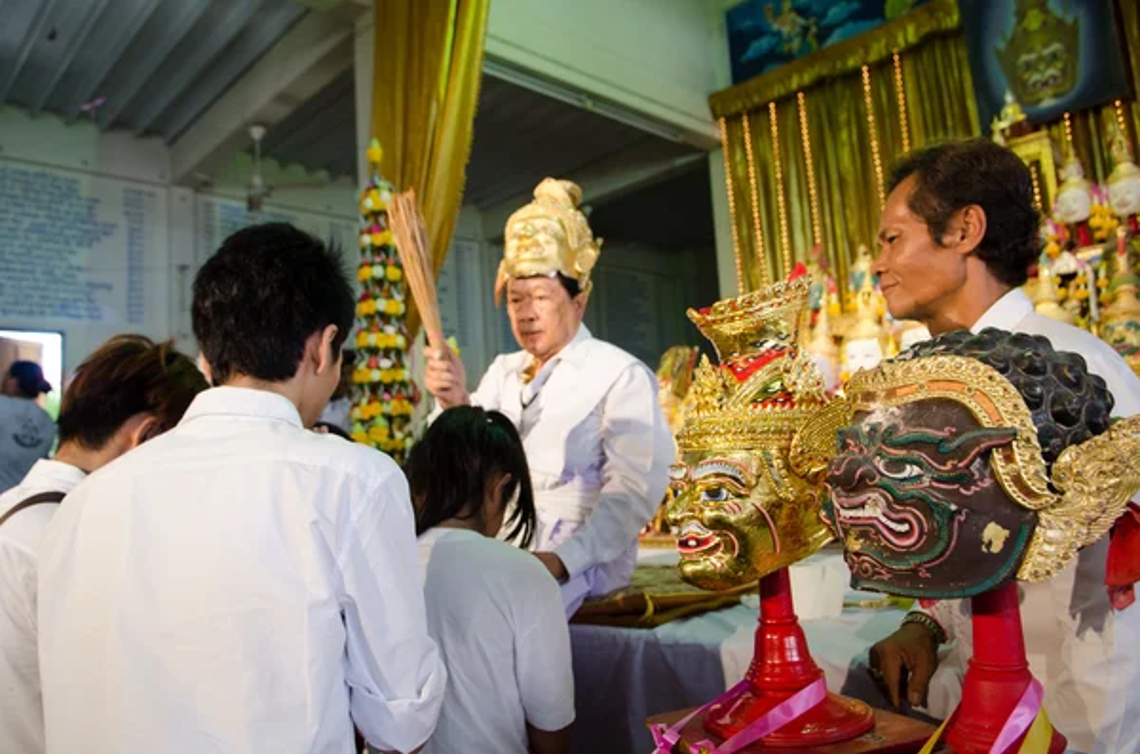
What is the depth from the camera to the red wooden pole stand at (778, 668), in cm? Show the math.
Edges: (783, 568), (783, 747)
Physical span parallel to the image plane ≈ 25.8 cm
Span in the image = 747 - 568 = 179 px
Focal length ≈ 830 px
Depth = focal length × physical span / span in the image = 830 × 25.8 / 179 = 119.6 cm
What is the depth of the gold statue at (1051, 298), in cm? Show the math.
Edges: (1039, 264), (1066, 323)
Physical span parallel to the image plane ≈ 26.9 cm
Span in the image = √((1066 - 1039)² + (323 - 264)²) = 65 px
Depth = focal length × physical span / span in the image = 830 × 26.9 / 65 = 343.5 cm
